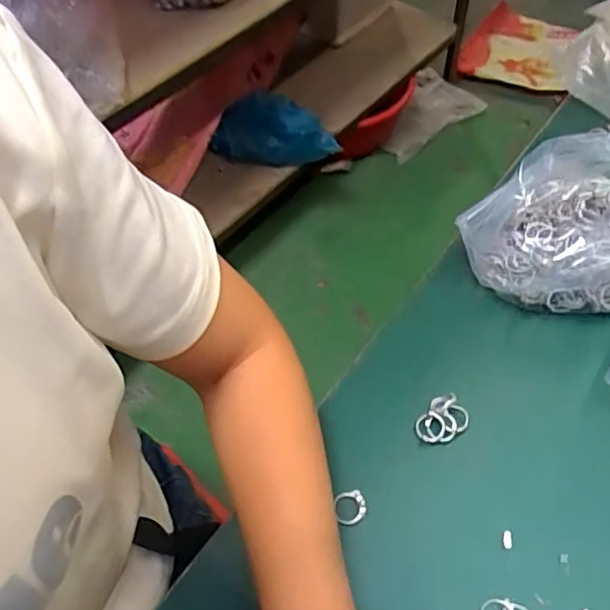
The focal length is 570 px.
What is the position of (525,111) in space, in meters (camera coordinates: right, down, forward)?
(0.634, -0.557, 1.644)

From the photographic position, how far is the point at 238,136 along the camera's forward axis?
1279mm

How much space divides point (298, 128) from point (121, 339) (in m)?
0.99

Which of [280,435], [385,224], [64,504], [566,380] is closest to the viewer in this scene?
[64,504]

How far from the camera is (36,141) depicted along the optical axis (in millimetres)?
203

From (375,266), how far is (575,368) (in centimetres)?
85.4

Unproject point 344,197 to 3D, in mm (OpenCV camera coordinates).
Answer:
(101, -274, 1453)

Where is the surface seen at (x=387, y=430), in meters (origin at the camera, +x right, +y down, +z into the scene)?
(0.060, 0.091, 0.413)

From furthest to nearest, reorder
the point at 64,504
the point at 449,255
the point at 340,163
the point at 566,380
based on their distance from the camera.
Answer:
the point at 340,163 → the point at 449,255 → the point at 566,380 → the point at 64,504

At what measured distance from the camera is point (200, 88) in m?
1.26

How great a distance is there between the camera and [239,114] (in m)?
1.26

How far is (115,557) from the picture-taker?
0.37m

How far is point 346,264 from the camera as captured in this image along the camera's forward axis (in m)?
1.33

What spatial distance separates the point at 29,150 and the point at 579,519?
388 millimetres

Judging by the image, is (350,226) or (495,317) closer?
(495,317)

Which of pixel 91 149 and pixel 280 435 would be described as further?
pixel 280 435

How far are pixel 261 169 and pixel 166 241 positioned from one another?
1.02 m

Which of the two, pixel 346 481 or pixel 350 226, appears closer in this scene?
pixel 346 481

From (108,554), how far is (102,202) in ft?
0.75

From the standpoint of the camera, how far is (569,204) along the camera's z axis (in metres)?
0.47

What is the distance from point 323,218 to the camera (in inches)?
56.38

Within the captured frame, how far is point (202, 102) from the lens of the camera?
4.183ft

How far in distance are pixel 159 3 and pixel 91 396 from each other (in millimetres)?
934
